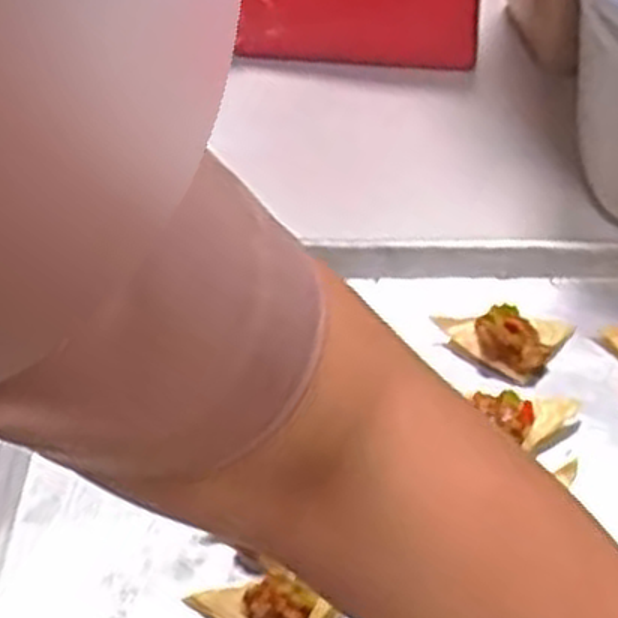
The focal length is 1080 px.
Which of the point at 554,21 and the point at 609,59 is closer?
the point at 609,59

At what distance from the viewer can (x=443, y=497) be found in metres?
0.291

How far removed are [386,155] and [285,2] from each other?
0.154 meters

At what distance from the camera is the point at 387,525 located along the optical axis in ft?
0.966

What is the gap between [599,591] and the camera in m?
0.295

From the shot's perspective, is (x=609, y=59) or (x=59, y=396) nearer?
(x=59, y=396)

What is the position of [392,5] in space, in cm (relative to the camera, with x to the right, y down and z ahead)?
(7.0, -24.9, 90.6)

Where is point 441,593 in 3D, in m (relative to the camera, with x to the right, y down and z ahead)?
(0.037, 0.080, 0.296)

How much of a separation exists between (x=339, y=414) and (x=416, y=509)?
0.034 metres

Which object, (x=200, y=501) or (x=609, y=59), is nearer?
(x=200, y=501)

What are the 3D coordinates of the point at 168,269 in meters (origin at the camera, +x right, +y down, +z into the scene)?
(-0.030, -0.008, 0.240)

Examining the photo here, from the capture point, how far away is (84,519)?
58.7cm

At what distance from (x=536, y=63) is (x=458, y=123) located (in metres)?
0.140

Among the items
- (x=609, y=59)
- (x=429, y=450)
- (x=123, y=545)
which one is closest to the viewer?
(x=429, y=450)

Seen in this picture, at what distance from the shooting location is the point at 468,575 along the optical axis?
0.960ft

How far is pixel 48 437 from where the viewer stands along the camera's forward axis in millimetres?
266

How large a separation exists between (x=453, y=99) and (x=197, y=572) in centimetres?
48.5

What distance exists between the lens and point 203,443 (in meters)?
0.275

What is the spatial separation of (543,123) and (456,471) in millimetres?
689

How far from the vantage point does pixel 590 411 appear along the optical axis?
2.044ft

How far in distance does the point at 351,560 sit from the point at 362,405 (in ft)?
0.153

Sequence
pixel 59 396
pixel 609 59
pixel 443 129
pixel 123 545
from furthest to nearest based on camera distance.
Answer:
pixel 443 129, pixel 609 59, pixel 123 545, pixel 59 396

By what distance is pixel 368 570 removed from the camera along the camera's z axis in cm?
30.1
